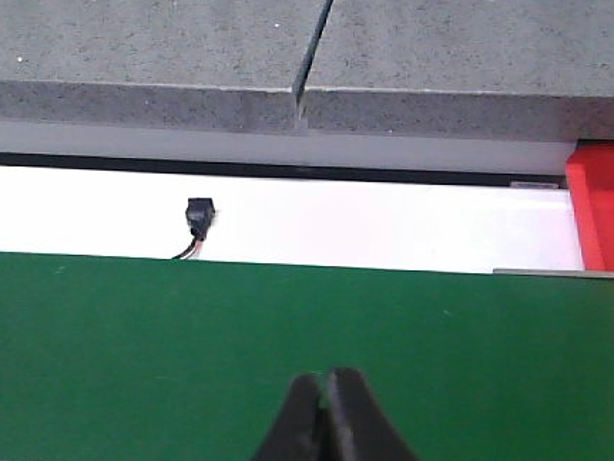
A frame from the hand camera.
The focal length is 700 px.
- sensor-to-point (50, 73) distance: 59.1 centimeters
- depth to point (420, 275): 42.4 centimeters
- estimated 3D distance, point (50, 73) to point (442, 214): 34.5 centimeters
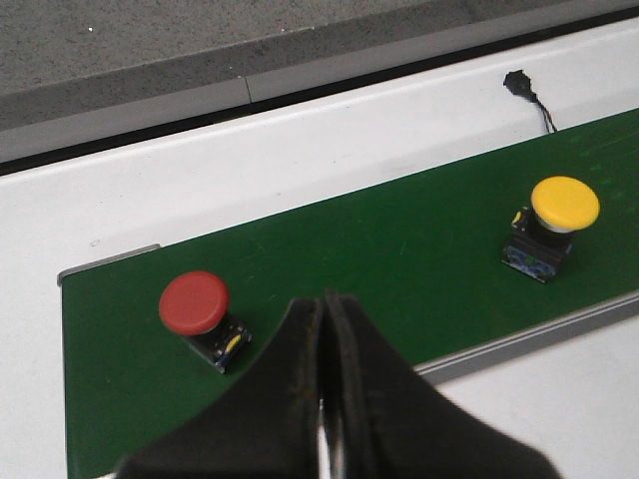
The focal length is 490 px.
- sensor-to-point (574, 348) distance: 39.0 centimeters
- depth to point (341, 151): 51.3 centimeters
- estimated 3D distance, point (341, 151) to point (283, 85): 10.3 centimeters
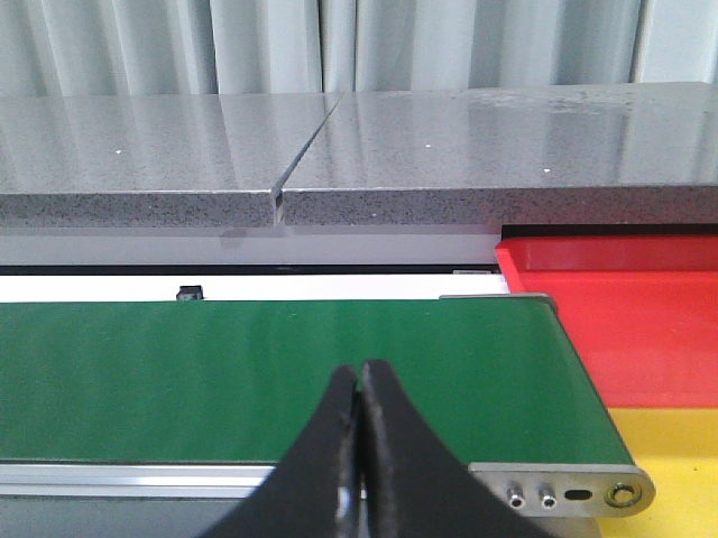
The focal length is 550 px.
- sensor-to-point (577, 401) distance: 28.4 centimeters
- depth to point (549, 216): 52.3 centimeters
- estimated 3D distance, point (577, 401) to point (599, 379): 13.6 centimeters
